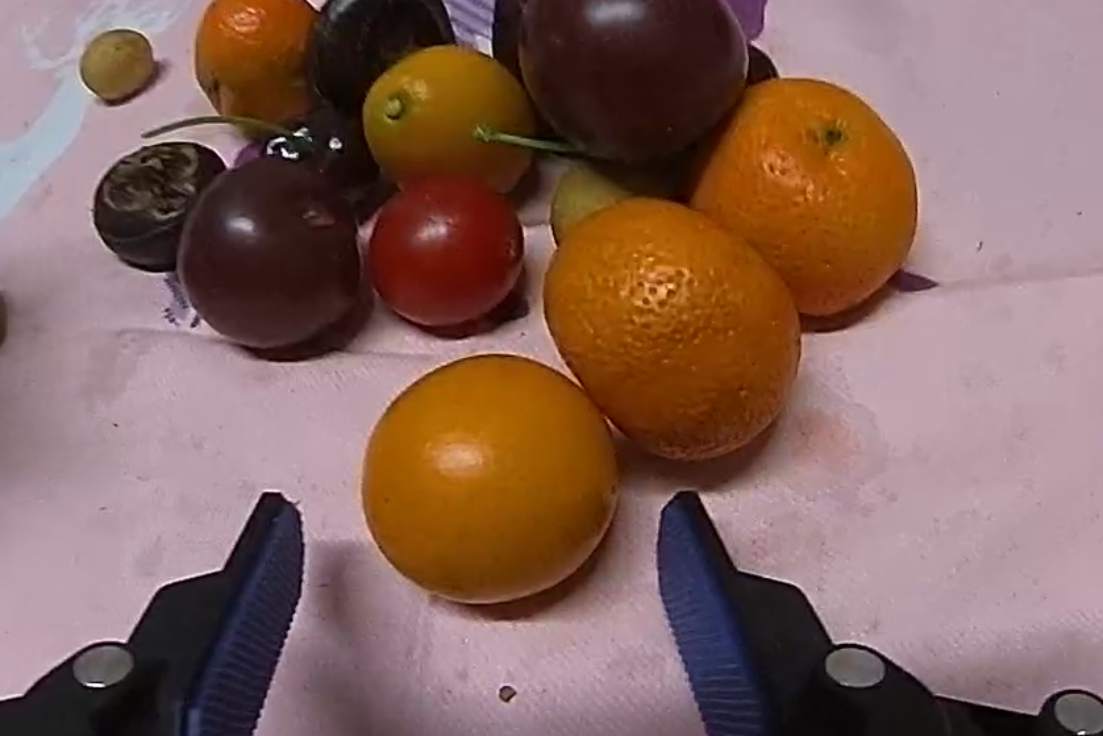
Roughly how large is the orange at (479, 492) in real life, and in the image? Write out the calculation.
Actual size ≈ 3.8 cm
Edges: (399, 573), (581, 390)
Size in the image = √((581 − 399)² + (573 − 390)²) = 258 px
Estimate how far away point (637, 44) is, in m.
0.13
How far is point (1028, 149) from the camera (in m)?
0.16
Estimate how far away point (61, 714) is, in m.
0.07
